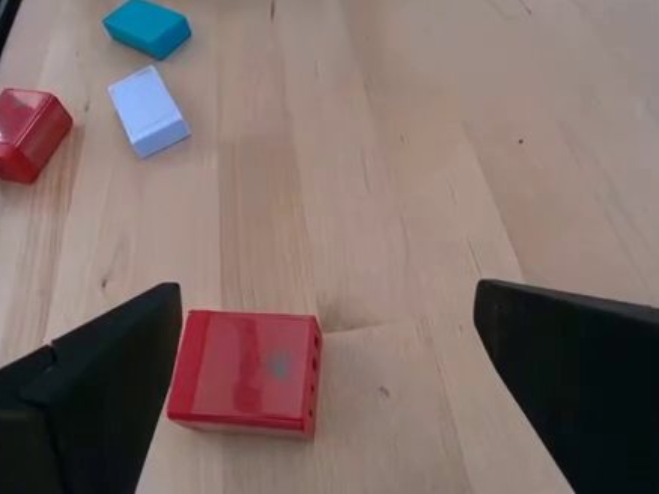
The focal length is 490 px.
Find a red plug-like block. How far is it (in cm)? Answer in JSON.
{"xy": [249, 357], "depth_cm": 19.4}
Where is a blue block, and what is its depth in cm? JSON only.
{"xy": [151, 27], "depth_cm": 35.6}
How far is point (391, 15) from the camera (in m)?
0.335
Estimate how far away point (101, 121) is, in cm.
33.2
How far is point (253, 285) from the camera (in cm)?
24.3
